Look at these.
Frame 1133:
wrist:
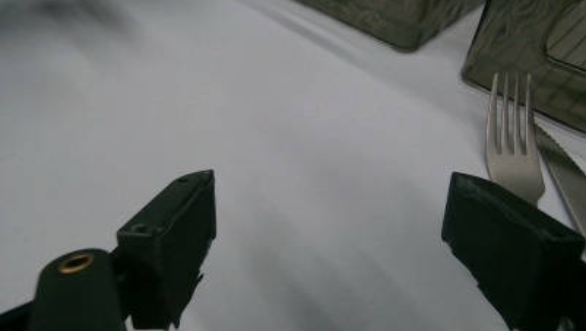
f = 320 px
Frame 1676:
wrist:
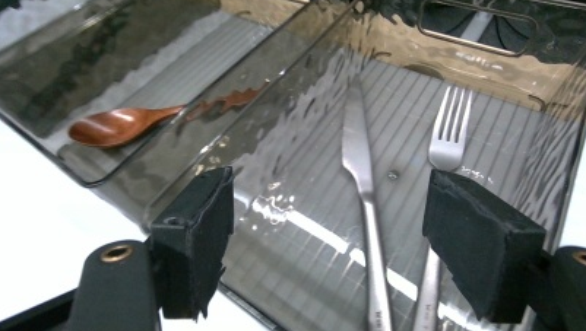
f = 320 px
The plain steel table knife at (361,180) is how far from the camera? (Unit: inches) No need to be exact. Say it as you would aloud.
nine inches

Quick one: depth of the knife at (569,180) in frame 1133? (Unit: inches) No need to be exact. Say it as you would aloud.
six inches

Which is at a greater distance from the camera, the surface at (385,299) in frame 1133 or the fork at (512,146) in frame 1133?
the fork at (512,146) in frame 1133

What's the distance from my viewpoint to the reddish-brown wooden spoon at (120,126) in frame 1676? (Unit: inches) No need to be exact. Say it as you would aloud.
eleven inches

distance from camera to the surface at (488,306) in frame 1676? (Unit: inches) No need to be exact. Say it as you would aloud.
three inches

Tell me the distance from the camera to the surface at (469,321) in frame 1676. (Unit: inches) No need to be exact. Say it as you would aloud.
seven inches

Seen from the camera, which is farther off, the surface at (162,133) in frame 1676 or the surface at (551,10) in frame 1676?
the surface at (551,10) in frame 1676

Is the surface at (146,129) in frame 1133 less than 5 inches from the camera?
nope

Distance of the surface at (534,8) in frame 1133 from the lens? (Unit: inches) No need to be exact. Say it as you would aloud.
six inches

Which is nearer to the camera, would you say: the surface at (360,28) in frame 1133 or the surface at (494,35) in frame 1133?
the surface at (494,35) in frame 1133

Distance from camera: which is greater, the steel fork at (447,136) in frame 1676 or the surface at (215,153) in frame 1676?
the steel fork at (447,136) in frame 1676

